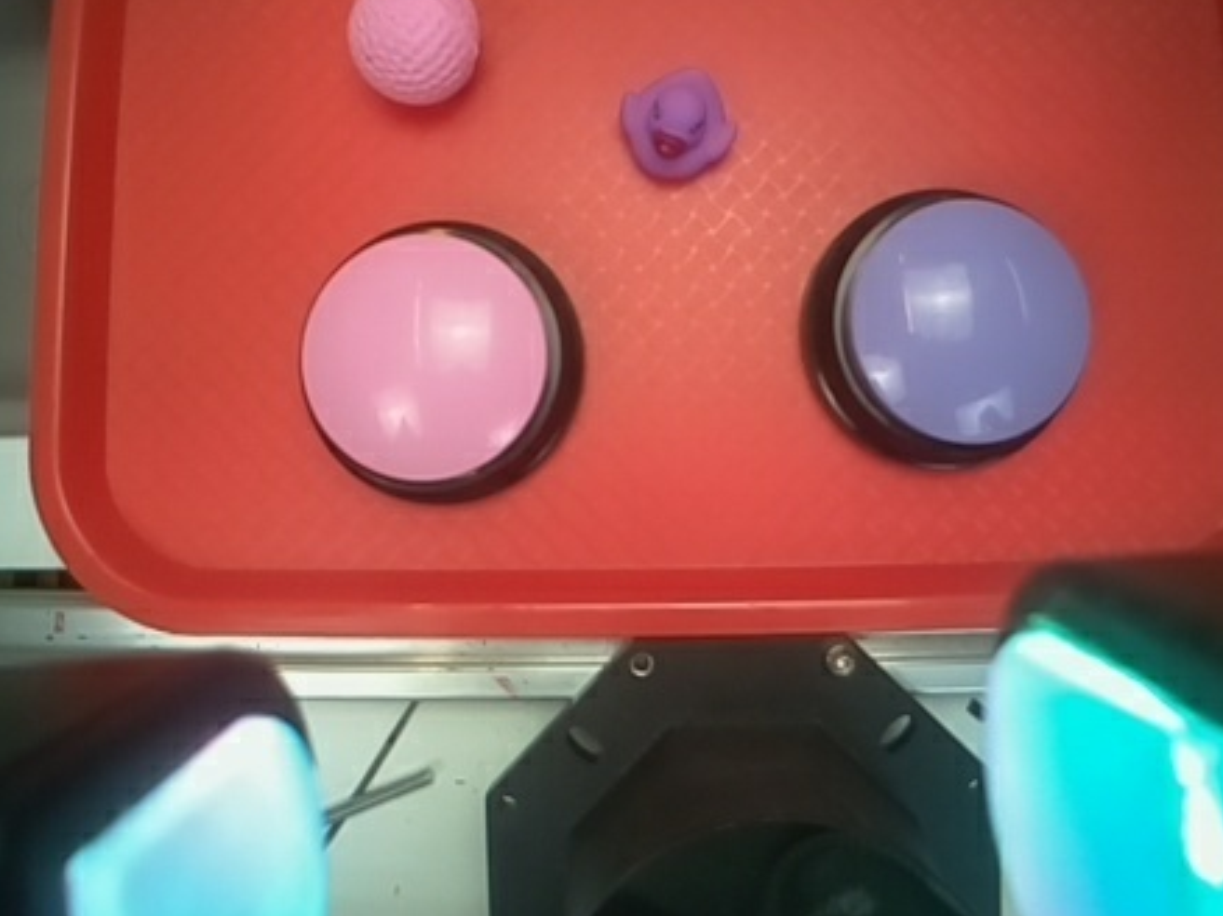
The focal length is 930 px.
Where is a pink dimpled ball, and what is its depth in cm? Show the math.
Position in the image: (417, 34)
Edge pixels: (350, 34), (478, 34)
Size in pixels = 478 - 350 = 128 px
Physical size ~ 3.8 cm
Depth = focal length * physical size / size in pixels = 930 * 3.8 / 128 = 27.6 cm
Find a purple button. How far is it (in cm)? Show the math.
Position in the image: (961, 319)
Edge pixels: (885, 221), (1041, 429)
Size in pixels = sqrt((1041 - 885)**2 + (429 - 221)**2) = 260 px
Physical size ~ 7.4 cm
Depth = focal length * physical size / size in pixels = 930 * 7.4 / 260 = 26.5 cm
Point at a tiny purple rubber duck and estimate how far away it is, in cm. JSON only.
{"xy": [679, 124], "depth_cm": 26.9}
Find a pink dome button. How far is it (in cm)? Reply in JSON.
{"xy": [434, 358], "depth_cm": 25.2}
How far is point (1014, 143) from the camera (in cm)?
29.8
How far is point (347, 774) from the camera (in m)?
0.276
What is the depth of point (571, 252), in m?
0.290
